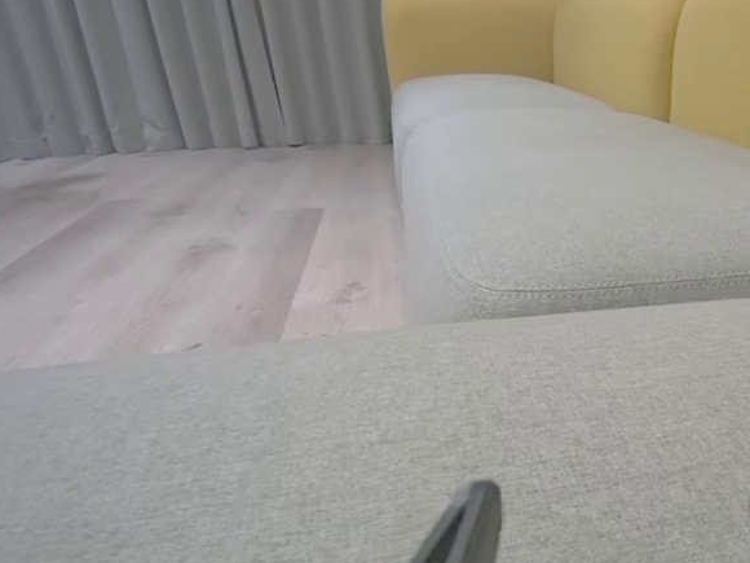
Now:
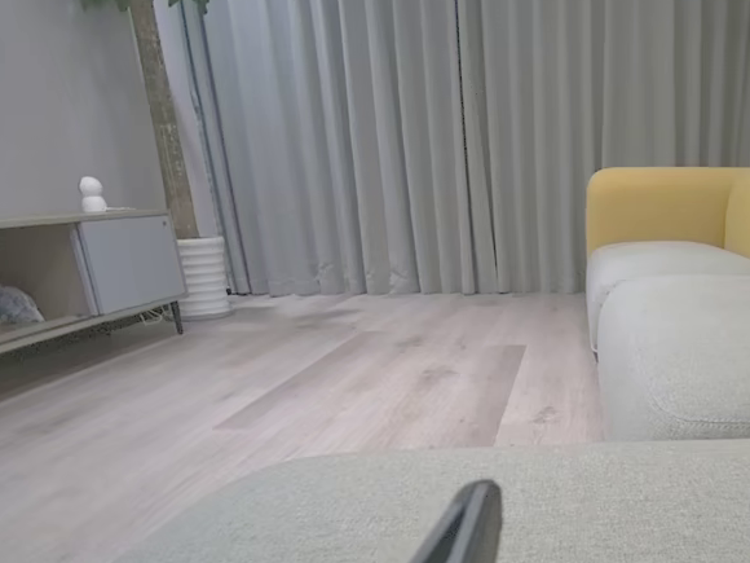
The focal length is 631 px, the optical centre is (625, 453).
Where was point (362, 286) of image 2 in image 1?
[108, 144]
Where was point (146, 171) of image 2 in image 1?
out of view
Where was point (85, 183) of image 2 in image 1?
out of view
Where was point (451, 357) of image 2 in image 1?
[227, 227]
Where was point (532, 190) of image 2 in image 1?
[314, 12]
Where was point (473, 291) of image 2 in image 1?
[256, 145]
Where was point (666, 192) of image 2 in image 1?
[479, 12]
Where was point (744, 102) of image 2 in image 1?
out of view
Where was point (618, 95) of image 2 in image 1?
out of view
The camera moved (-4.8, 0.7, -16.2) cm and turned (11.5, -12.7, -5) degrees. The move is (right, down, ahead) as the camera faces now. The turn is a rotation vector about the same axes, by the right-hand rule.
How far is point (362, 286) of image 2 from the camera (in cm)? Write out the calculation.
Same point in image 1: (108, 144)
Lens distortion: too large to triangulate
Depth by eye ~ 362.8 cm
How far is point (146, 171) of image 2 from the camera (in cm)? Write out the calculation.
Same point in image 1: out of view, so can't triangulate
Depth by eye ~ 276.5 cm
